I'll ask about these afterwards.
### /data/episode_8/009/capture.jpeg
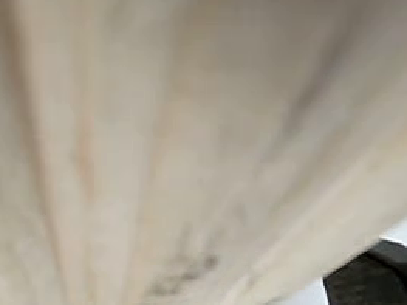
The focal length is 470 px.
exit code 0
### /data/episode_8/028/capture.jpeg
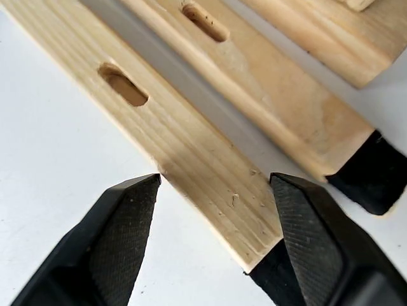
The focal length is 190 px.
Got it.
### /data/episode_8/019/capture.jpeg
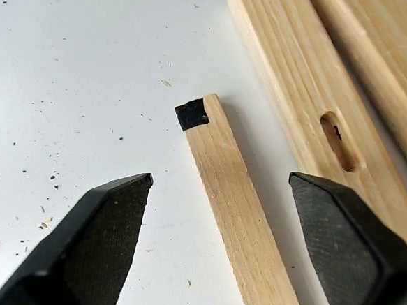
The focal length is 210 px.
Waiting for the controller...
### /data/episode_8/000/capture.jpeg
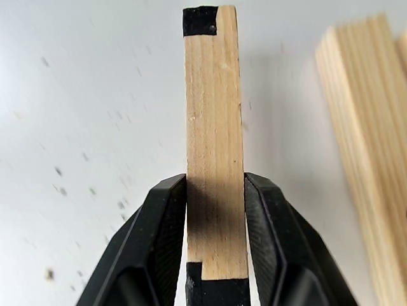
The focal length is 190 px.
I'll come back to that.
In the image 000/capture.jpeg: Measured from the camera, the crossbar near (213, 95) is 9.7cm away.
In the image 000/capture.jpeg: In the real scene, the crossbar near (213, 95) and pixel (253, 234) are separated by 6.7cm, point to point.
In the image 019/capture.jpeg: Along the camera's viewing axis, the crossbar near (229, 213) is 12.1cm out.
